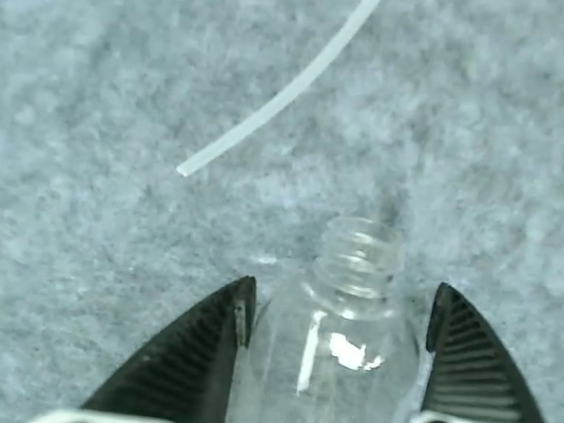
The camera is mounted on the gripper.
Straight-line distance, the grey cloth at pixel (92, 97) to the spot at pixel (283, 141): 5 cm.
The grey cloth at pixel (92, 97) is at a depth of 11 cm.
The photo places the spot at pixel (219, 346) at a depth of 10 cm.
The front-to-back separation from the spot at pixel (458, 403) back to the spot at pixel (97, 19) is 2 cm.
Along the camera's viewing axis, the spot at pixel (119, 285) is 12 cm out.
